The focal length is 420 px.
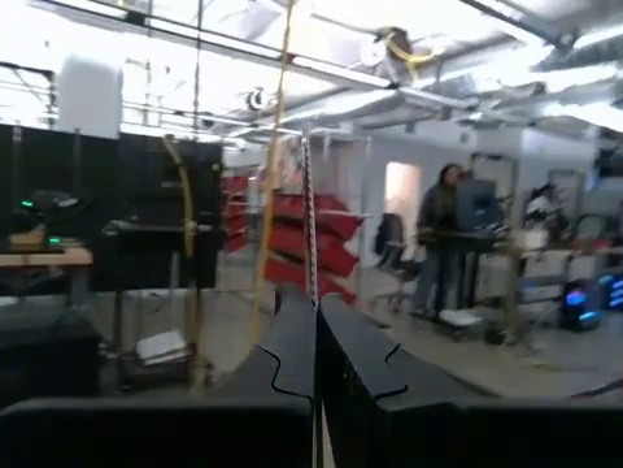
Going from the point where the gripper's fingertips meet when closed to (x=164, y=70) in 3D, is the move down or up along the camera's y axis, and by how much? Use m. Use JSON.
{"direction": "up", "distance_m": 1.281}

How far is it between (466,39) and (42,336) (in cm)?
423.5

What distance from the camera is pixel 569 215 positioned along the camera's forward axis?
4820 millimetres

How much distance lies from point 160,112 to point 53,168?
36.87 inches

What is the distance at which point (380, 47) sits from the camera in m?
4.083

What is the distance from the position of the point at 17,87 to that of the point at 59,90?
24.0 cm

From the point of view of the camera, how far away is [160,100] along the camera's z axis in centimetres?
317.1

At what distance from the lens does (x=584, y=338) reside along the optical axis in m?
3.970

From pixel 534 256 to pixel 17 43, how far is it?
15.425 ft

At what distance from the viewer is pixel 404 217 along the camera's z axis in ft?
14.823

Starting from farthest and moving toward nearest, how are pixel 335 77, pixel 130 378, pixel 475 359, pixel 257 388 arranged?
pixel 335 77, pixel 475 359, pixel 130 378, pixel 257 388

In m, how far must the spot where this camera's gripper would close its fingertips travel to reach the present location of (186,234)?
2.356

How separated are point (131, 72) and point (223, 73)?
0.959 meters

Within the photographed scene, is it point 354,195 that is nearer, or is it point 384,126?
point 354,195

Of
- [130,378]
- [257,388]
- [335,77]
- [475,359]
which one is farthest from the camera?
[335,77]

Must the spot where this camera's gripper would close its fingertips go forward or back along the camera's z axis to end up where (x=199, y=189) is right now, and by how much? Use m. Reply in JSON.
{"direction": "forward", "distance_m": 2.288}

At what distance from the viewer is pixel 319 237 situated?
340.8 cm

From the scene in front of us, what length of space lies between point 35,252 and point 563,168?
16.796 ft

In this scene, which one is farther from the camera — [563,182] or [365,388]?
[563,182]

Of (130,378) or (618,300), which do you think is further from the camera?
(618,300)

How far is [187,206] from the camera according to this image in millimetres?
2338

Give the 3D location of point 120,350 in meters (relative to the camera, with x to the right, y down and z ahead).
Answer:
(-1.164, 0.706, 2.467)

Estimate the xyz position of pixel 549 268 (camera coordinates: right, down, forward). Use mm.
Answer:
(2435, 354, 4454)

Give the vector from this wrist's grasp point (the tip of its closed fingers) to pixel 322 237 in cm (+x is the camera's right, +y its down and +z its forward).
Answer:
(7.9, 0.7, 330.3)

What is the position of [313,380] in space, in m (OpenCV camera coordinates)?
(0.000, 0.022, 0.063)

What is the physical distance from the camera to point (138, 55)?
3061 millimetres

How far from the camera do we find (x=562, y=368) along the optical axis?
3192mm
